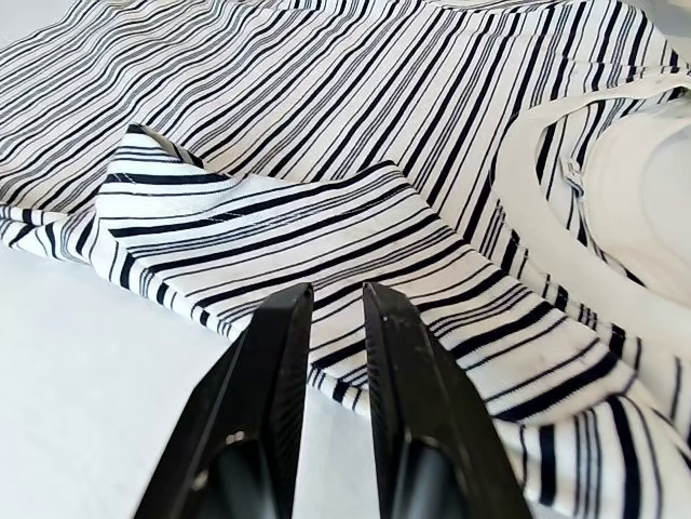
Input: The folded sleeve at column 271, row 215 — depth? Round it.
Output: 15 cm
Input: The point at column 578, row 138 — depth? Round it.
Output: 18 cm
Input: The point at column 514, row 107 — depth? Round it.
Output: 20 cm
